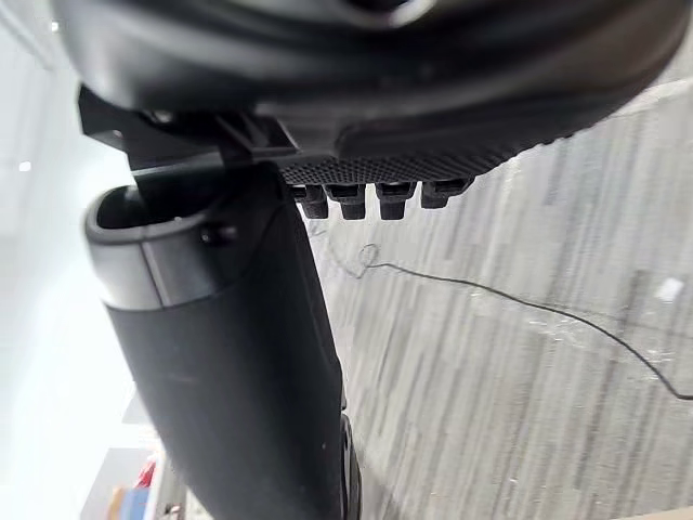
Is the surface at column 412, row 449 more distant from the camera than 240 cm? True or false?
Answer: false
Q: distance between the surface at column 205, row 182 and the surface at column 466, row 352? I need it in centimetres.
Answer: 99.7 cm
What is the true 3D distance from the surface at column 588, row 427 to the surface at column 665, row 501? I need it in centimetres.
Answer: 15.1 cm
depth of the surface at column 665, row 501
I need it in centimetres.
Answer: 49.8 cm
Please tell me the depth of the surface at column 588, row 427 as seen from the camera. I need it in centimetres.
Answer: 62.9 cm
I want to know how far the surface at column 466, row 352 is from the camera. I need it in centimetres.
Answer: 94.0 cm
